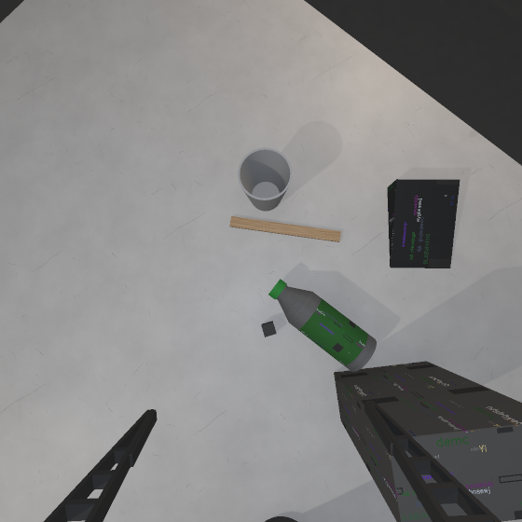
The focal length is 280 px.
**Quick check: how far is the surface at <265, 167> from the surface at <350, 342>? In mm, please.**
281 mm

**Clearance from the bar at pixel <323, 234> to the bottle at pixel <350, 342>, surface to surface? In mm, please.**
77 mm

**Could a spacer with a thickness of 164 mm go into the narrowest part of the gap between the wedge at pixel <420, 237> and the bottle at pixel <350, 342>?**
nope

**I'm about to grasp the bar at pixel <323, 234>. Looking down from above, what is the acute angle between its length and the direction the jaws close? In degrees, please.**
10°

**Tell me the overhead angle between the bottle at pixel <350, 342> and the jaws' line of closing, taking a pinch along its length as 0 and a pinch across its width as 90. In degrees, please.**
40°

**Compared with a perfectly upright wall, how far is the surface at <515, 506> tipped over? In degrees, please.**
90°

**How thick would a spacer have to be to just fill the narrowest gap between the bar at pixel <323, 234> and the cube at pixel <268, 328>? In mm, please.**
140 mm

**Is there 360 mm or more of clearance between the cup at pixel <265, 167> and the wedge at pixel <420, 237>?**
nope

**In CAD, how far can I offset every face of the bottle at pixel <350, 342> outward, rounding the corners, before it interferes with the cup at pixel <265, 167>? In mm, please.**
110 mm

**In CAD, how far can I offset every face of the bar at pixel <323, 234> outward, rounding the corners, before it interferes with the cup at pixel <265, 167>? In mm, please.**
16 mm

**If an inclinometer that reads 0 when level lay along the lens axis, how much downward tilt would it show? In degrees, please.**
83°

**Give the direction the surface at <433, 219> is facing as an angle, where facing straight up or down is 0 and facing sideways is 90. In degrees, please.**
15°

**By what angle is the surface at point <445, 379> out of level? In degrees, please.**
90°

